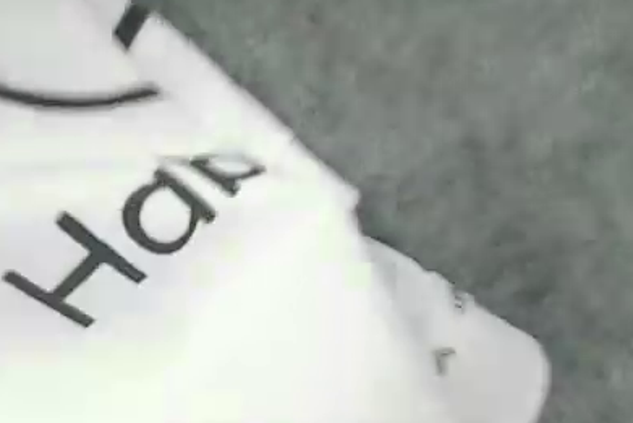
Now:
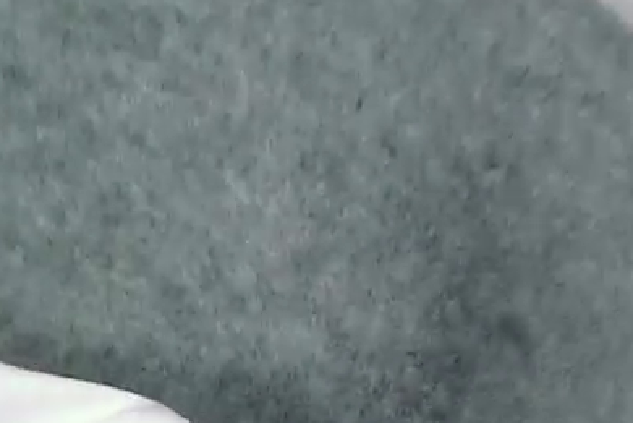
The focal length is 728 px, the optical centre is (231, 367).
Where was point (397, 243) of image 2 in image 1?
out of view
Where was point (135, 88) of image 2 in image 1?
out of view
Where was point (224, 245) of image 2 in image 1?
[526, 119]
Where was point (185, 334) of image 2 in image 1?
[476, 190]
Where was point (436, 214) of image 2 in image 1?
out of view
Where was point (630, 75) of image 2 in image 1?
out of view
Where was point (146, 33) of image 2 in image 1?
out of view
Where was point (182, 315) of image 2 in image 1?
[477, 172]
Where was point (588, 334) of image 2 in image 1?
out of view
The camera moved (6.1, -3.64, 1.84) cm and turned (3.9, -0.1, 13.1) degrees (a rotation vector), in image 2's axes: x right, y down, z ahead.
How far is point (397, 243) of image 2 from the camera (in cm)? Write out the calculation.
In image 1: out of view, so can't triangulate
Estimated depth ≈ 17.8 cm
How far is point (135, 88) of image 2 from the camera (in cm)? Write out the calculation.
In image 1: out of view, so can't triangulate
Estimated depth ≈ 16.7 cm
